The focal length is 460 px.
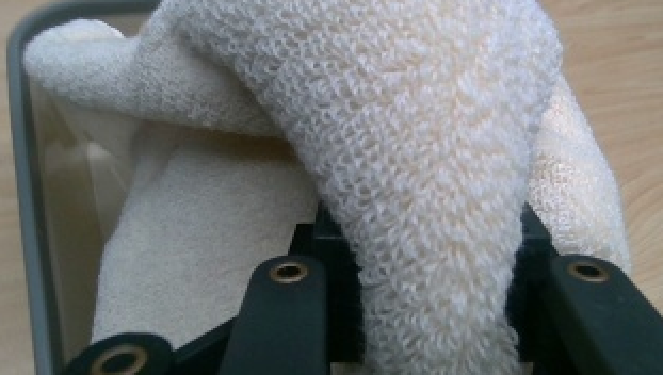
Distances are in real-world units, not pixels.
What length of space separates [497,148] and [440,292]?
0.027 m

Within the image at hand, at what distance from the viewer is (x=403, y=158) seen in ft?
0.257

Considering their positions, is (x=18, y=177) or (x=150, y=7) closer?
(x=18, y=177)

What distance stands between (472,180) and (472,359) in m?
0.029

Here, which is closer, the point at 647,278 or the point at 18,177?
the point at 18,177

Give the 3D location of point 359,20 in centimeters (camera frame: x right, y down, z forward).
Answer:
(0.5, -3.1, 8.4)

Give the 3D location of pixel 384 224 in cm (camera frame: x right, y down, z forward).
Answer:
(0.9, 0.6, 7.7)

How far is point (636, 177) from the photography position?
35.6 centimetres

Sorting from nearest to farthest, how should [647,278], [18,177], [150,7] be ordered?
1. [18,177]
2. [150,7]
3. [647,278]

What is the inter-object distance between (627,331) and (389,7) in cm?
6.6

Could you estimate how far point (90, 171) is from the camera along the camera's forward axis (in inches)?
11.04

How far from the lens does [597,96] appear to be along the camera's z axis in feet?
1.333

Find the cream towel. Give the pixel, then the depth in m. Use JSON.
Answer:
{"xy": [414, 131], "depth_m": 0.079}

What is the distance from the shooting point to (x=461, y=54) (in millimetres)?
83

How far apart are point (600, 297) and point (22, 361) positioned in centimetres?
25.4

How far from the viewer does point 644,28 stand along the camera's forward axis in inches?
19.05

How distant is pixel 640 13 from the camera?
50.2 cm

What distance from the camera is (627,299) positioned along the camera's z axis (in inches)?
2.67
